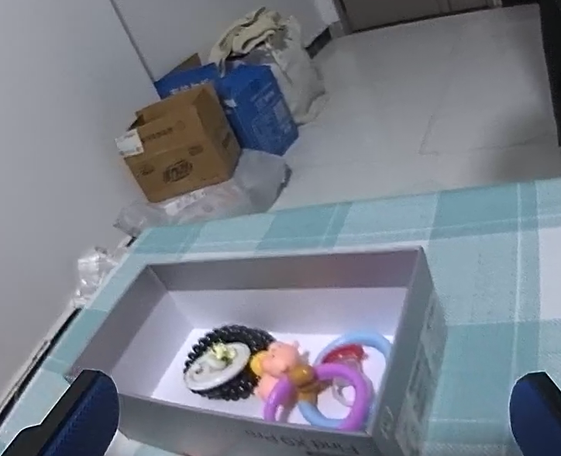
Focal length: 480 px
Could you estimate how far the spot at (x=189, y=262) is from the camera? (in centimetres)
28 cm
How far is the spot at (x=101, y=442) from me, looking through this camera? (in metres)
0.09 m
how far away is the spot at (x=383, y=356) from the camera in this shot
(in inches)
9 in
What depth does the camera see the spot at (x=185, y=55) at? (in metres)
1.54 m
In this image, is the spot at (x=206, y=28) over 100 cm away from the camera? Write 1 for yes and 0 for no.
1
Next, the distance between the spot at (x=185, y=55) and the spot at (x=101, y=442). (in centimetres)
160 cm
